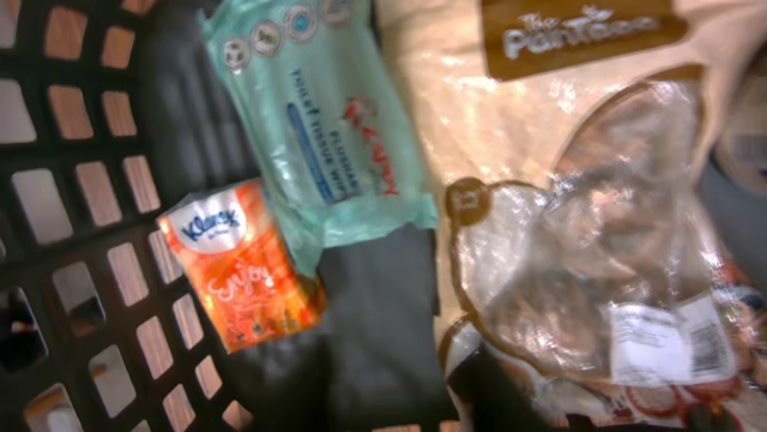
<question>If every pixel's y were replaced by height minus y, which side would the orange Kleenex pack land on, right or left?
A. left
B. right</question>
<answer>A.</answer>
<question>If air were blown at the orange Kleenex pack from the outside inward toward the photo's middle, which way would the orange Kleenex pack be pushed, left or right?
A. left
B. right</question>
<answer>B.</answer>
